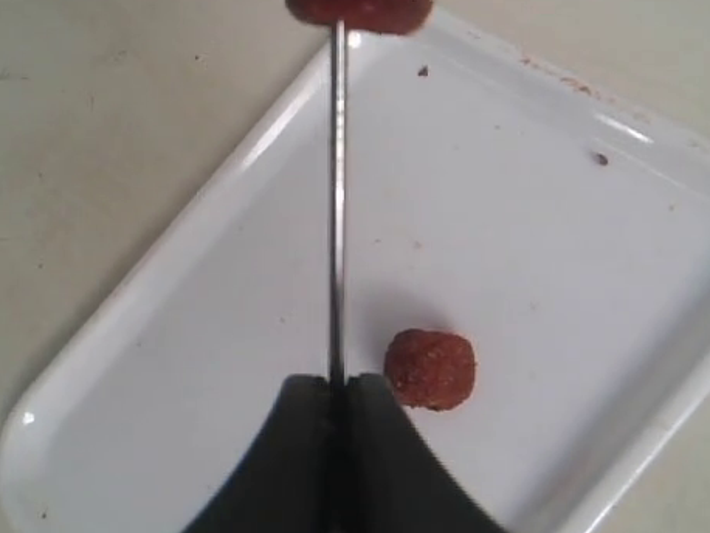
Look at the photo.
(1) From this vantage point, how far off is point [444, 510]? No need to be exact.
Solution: around 8 centimetres
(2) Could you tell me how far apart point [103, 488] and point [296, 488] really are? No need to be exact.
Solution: around 23 centimetres
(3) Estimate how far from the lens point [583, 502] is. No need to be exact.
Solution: around 22 centimetres
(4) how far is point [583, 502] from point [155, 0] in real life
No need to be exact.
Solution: around 31 centimetres
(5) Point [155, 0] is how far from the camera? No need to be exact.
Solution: around 39 centimetres
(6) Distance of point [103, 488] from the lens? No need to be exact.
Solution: around 29 centimetres
